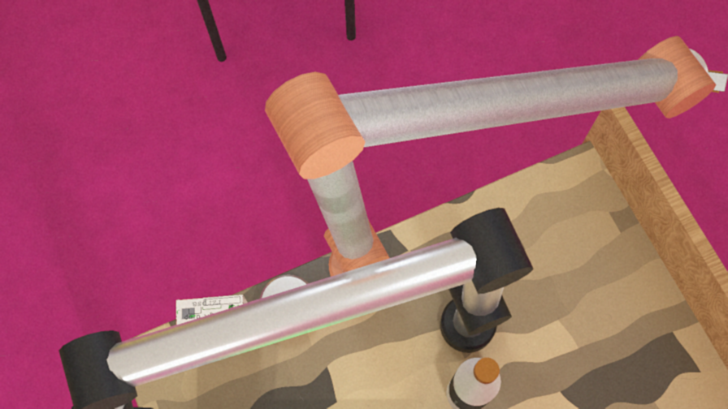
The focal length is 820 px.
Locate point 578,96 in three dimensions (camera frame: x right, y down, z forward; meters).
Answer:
(0.231, -0.117, 0.884)

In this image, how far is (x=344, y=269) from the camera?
1.141m

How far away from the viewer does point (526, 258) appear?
82.7cm

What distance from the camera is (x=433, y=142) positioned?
2.281 metres

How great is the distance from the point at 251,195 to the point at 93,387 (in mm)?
1434

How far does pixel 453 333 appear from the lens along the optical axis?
3.968ft

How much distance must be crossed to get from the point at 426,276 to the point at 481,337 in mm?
415

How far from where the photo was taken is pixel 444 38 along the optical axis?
239.4 centimetres

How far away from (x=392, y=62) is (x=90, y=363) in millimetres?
1685

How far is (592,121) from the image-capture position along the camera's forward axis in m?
2.298

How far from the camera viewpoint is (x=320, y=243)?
85.93 inches

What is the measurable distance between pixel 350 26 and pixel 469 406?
4.757 feet

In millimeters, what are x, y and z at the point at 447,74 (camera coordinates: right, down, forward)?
(238, -373, 2353)

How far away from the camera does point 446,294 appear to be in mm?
1265

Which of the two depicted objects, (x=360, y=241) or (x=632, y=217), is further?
(x=632, y=217)

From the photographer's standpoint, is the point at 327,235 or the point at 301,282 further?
the point at 301,282
